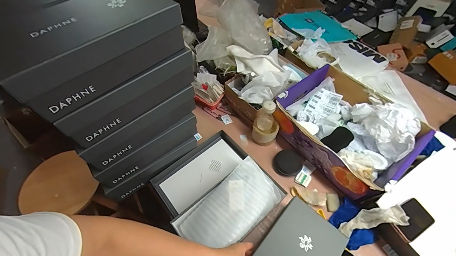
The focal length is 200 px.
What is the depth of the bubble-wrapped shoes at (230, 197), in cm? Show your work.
Edge pixels: (188, 239), (264, 172)
Actual size ≈ 28.4 cm
Apparent size = √((264 − 188)² + (239 − 172)²) = 101 px
Depth = focal length × actual size ÷ apparent size = 200 × 28.4 ÷ 101 = 56.2 cm
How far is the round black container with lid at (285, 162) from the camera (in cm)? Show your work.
Edge pixels: (272, 162), (303, 162)
Actual size ≈ 10.7 cm
Apparent size = 303 − 272 = 31 px
Depth = focal length × actual size ÷ apparent size = 200 × 10.7 ÷ 31 = 69.0 cm
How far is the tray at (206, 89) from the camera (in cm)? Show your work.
Edge pixels: (210, 74), (211, 109)
Actual size ≈ 14.5 cm
Apparent size = √((211 − 210)² + (109 − 74)²) = 35 px
Depth = focal length × actual size ÷ apparent size = 200 × 14.5 ÷ 35 = 82.9 cm
